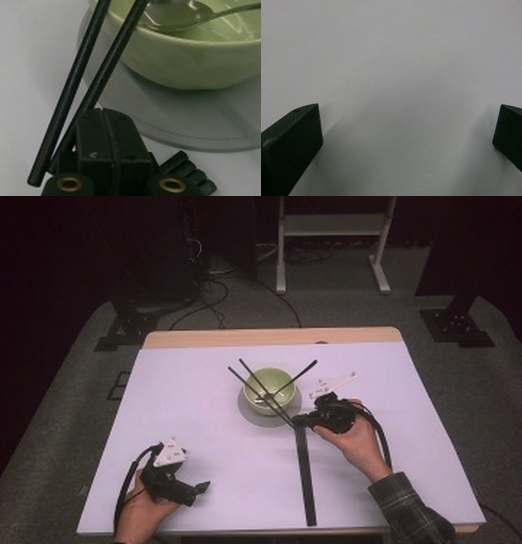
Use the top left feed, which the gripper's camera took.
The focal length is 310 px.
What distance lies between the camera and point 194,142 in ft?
0.576

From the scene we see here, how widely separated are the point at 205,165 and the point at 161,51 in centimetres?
7.1

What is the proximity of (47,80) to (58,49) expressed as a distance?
2.7cm

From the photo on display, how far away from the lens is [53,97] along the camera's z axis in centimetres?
19.3

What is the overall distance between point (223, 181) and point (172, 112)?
0.044 m

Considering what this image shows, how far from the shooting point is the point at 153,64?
0.150 meters

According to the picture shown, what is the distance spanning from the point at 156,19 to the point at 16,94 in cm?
10.1

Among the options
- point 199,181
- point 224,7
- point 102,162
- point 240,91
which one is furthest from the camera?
point 224,7

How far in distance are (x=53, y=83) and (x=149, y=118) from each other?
67mm

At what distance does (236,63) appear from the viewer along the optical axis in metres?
0.138

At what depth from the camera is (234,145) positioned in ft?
0.575

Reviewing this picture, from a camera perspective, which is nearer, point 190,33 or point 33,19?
point 190,33

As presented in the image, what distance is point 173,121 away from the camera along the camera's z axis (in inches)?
7.12

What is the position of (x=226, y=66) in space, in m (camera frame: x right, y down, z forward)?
(0.039, -0.013, 0.140)

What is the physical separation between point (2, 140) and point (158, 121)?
0.093 metres

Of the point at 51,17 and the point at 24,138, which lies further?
the point at 51,17

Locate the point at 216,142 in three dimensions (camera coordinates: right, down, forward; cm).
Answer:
(4.5, 2.4, 17.6)

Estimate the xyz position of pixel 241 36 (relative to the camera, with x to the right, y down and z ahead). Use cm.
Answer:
(6.5, -3.7, 20.3)

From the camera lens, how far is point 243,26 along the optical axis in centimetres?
20.6

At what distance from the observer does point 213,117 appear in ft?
0.600

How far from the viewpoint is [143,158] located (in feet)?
0.248

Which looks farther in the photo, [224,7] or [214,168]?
[224,7]

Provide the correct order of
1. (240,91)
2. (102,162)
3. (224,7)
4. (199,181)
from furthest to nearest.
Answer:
(224,7) → (240,91) → (199,181) → (102,162)
